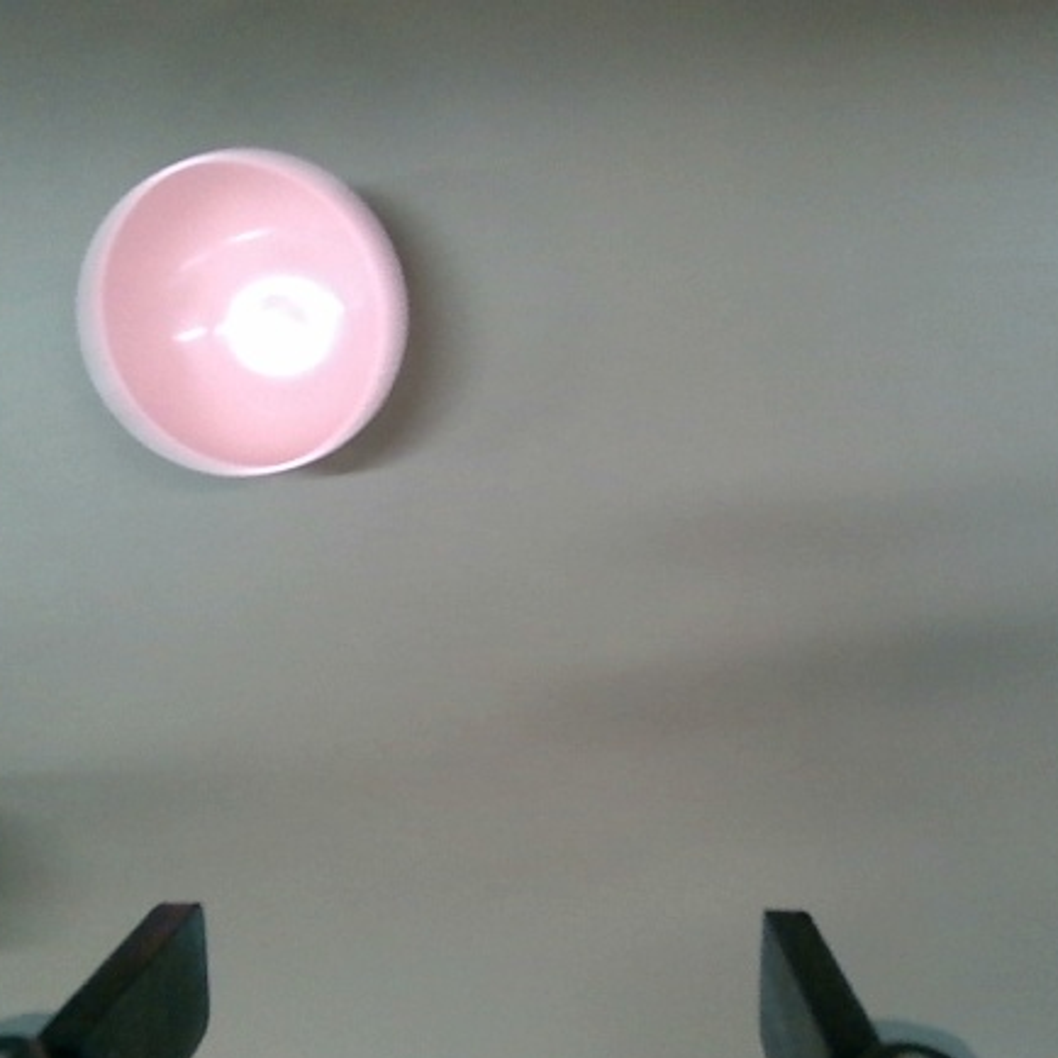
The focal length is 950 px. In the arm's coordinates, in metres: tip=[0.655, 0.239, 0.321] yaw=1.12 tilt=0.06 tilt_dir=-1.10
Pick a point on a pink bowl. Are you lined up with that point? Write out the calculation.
Pink bowl: pixel (242, 303)
Going straight down, the gripper lands at: (549, 603)
Error right in the picture ~ -0.142 m
Error up in the picture ~ 0.149 m
Picture right, in the arm's axes = (cos(yaw), sin(yaw)) = (cos(1.12), sin(1.12)) = (0.436, 0.900)
Picture up, in the arm's axes = (-sin(yaw), cos(yaw)) = (-0.900, 0.436)
Move = error right * picture right + error up * picture up = -0.142 * (0.436, 0.900) + 0.149 * (-0.900, 0.436) = (-0.196, -0.063) m
Target = tip + move = (0.655, 0.239) + (-0.196, -0.063) = (0.459, 0.176) m
Distance to move = sqrt((-0.196)**2 + (-0.063)**2) = 0.206 m
Lined up (within 0.02 m)? 0.206 >= 0.02, so no
